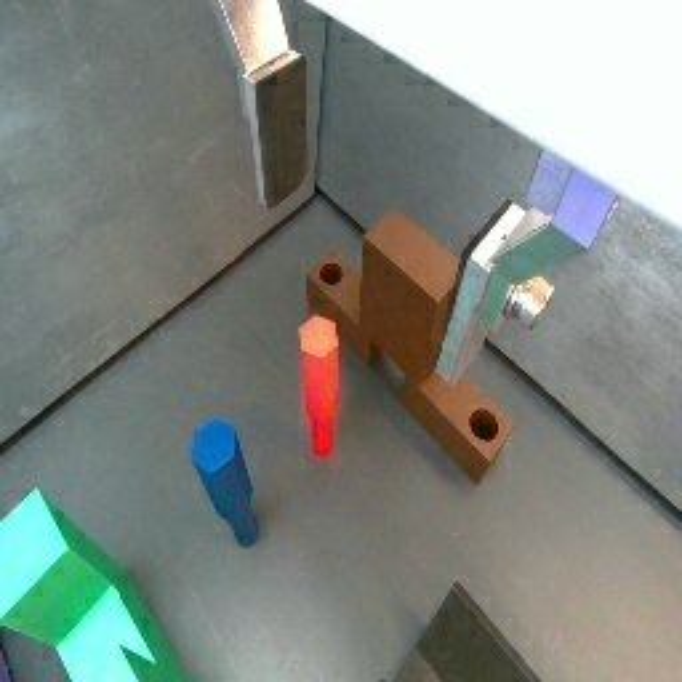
| foreground pick, the spot at pixel (606, 523) vs the spot at pixel (217, 464) | The spot at pixel (217, 464). |
| the spot at pixel (374, 297) depth | 11.4 inches. |
| proximity winner the spot at pixel (259, 243) vs the spot at pixel (41, 198) | The spot at pixel (41, 198). |
| depth of the spot at pixel (488, 502) | 11.4 inches. |
| the spot at pixel (531, 491) distance to camera | 11.6 inches. |
| the spot at pixel (606, 523) ↔ the spot at pixel (488, 502) distance | 3.1 inches. |
